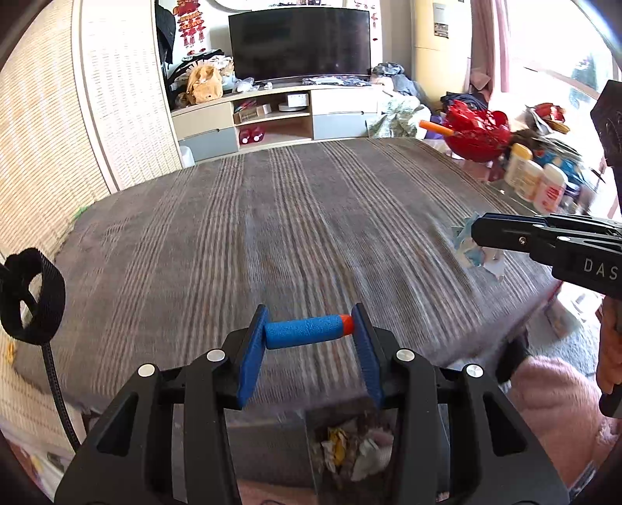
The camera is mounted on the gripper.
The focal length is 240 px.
Can you measure the spot at (472, 94) to the grey plaid bedspread at (296, 218)? Answer in m.
Roughly 1.96 meters in a straight line.

Can you measure the spot at (188, 374) to the spot at (328, 113)? Answer in m.
Roughly 1.59 meters in a straight line.

Can you measure the spot at (241, 265) to the spot at (472, 92)? Answer in m.
Roughly 2.13 meters in a straight line.

